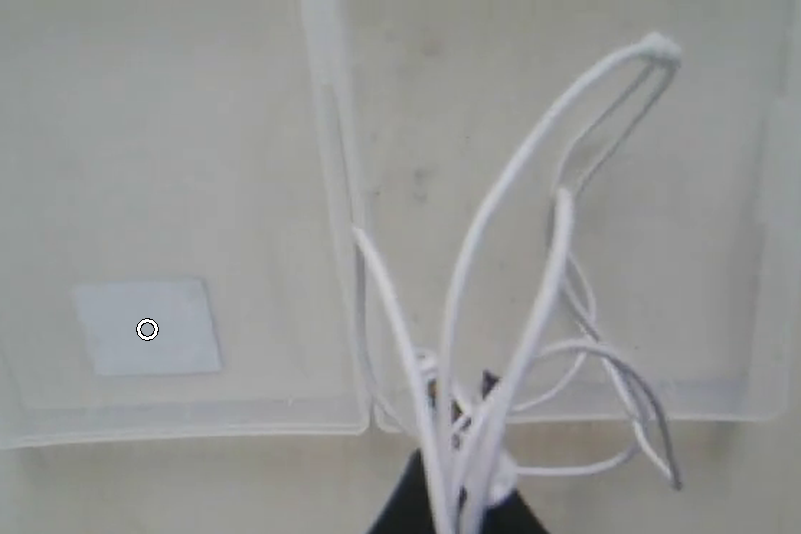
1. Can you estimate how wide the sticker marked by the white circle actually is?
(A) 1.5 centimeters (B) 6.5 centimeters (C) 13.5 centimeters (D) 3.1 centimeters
(D) 3.1 centimeters
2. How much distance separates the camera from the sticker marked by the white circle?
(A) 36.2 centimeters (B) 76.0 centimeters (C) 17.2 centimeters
(C) 17.2 centimeters
